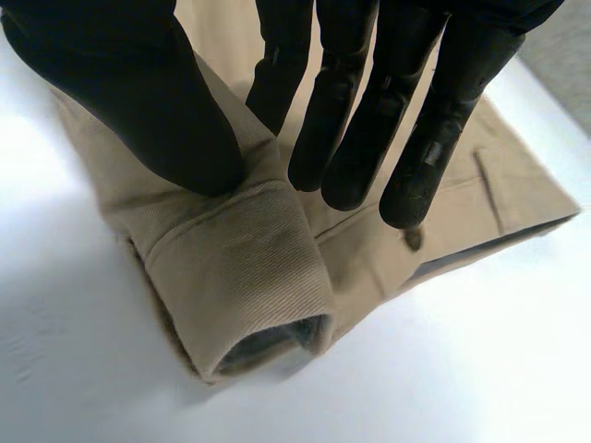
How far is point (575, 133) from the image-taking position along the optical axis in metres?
0.591

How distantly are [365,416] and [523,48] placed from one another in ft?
2.369

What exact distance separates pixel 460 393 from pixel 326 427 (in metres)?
0.087

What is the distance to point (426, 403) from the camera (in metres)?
0.196

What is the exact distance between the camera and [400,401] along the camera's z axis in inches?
7.53

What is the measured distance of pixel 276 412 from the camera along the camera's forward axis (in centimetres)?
16.7

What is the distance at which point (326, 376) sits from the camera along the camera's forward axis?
183 millimetres

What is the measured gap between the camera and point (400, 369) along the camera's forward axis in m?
0.199

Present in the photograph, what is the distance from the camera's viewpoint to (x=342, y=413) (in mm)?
178

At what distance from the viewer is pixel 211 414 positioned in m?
0.162

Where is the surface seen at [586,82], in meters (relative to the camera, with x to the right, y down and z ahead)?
(0.485, -0.224, 0.594)

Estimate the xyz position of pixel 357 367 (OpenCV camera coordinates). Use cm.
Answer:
(3.4, 7.8, 19.0)

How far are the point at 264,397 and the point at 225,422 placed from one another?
0.020m

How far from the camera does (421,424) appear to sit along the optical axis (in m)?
0.191

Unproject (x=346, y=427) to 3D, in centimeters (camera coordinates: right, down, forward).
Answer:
(2.6, 10.2, 17.5)

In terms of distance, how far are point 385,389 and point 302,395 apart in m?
0.048
